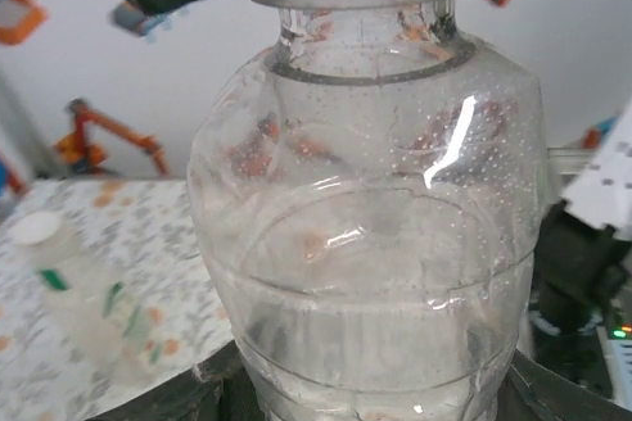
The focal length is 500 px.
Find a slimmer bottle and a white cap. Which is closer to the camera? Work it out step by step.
Slimmer bottle: at (86, 307), depth: about 43.2 cm
White cap: at (35, 227), depth: about 39.1 cm
Depths: 39.1 < 43.2
Answer: white cap
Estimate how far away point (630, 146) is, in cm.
39.9
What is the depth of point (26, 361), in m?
0.553
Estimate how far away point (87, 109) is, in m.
0.759
